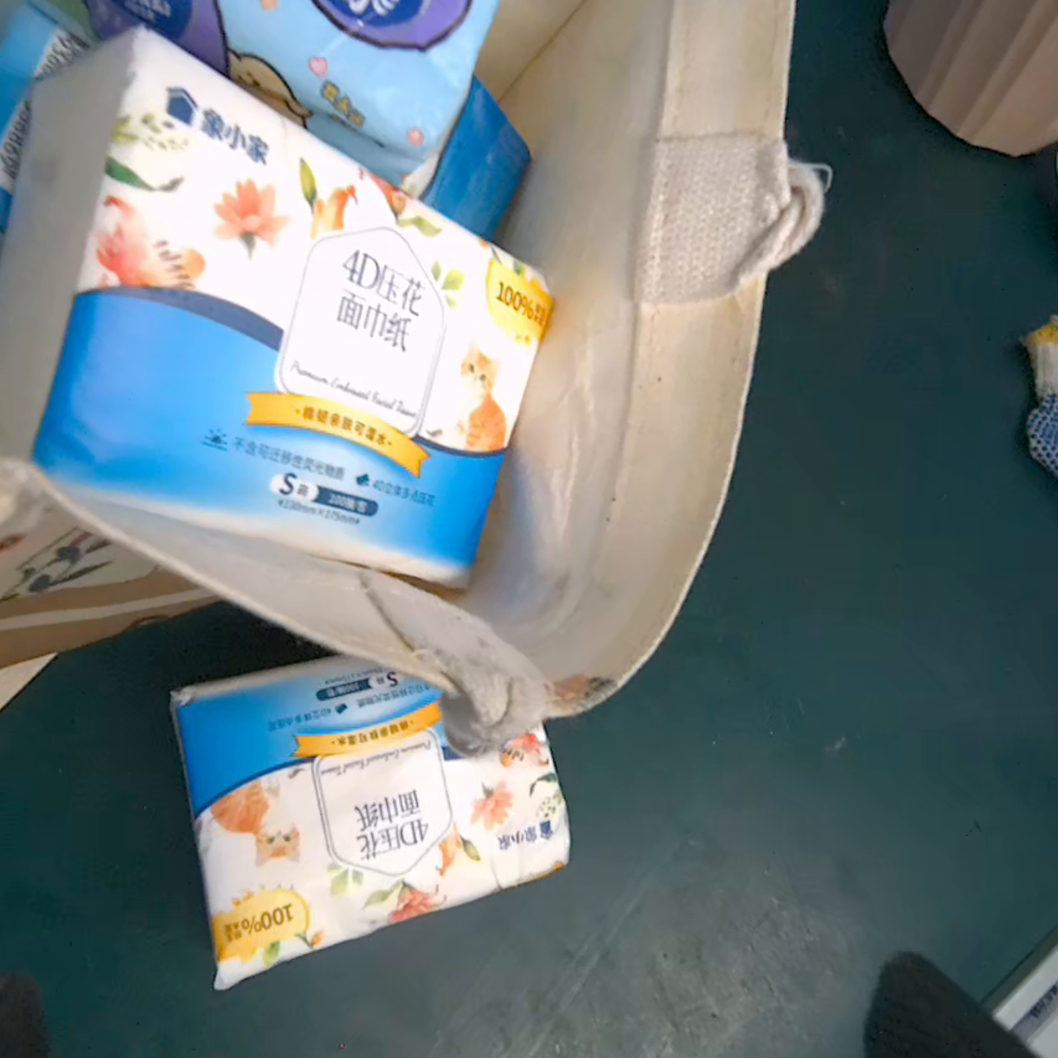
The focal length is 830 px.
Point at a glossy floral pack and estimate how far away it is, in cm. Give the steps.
Location: (354, 830)
Opposite edges: (197, 839), (552, 768)
Size in the image = √((552 − 197)² + (839 − 768)²) = 362 px
True size ≈ 12.2 cm
Distance = focal length × true size ÷ size in the image = 830 × 12.2 ÷ 362 = 28.0 cm
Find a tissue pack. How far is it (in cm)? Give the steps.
Location: (287, 339)
Opposite edges: (13, 230), (524, 387)
Size in the image = √((524 − 13)² + (387 − 230)²) = 535 px
True size ≈ 12.0 cm
Distance = focal length × true size ÷ size in the image = 830 × 12.0 ÷ 535 = 18.6 cm
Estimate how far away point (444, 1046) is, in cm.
32.5
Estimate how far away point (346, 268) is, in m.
0.180
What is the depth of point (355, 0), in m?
0.175
